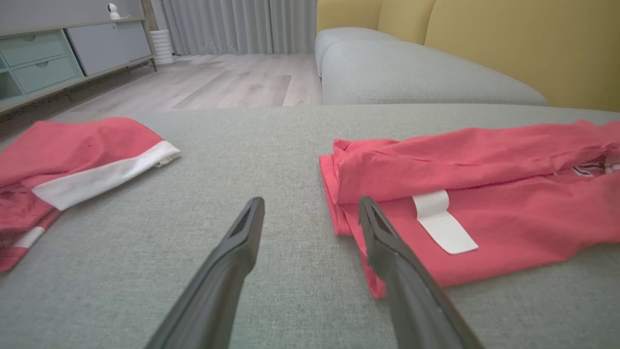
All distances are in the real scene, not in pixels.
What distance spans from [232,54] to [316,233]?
3.779 metres

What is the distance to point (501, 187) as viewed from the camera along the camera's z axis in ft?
0.615

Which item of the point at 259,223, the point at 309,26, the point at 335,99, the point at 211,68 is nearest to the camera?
the point at 259,223

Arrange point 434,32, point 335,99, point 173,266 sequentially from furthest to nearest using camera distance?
1. point 434,32
2. point 335,99
3. point 173,266

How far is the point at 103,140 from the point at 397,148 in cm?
27.9

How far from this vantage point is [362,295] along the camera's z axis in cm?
14.4

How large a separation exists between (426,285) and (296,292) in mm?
98

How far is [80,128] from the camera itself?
0.240 meters

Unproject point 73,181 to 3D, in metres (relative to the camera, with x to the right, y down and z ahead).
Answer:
(-0.203, -0.004, 0.195)

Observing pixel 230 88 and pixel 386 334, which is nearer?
pixel 386 334

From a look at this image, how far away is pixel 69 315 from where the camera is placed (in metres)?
0.136

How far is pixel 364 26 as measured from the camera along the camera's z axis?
7.844 ft

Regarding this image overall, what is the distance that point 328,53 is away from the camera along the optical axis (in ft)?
4.304

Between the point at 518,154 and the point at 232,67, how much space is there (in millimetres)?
2857

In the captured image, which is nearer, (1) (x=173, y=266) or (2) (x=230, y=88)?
(1) (x=173, y=266)

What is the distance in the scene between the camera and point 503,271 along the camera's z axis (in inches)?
5.83

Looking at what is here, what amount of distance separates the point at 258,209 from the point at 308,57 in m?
3.289

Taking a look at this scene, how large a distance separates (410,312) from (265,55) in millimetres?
3664

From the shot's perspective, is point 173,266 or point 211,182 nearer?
point 173,266

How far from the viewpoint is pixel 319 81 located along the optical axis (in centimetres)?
201.7

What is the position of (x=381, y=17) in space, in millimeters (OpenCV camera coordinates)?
(682, -1608, 2221)

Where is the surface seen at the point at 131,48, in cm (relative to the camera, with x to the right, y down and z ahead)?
(-163.3, -125.0, 207.9)

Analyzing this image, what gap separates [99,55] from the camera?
1734mm
